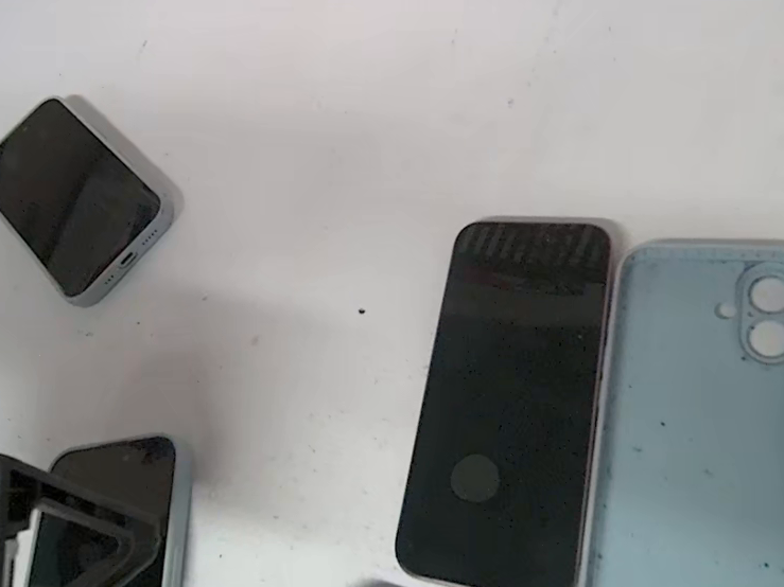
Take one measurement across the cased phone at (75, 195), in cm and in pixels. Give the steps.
Real size ≈ 7.9 cm
Edge pixels: (26, 245), (127, 144)
Apparent size = √((127 − 26)² + (245 − 144)²) = 143 px
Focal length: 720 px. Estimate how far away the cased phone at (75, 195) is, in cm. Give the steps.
Depth = focal length × real size / apparent size = 720 × 7.9 / 143 = 39.8 cm
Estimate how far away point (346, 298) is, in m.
0.34
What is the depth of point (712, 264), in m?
0.29
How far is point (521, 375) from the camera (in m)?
0.29
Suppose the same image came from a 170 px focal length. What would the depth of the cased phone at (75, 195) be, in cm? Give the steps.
Depth = focal length × real size / apparent size = 170 × 7.9 / 143 = 9.4 cm
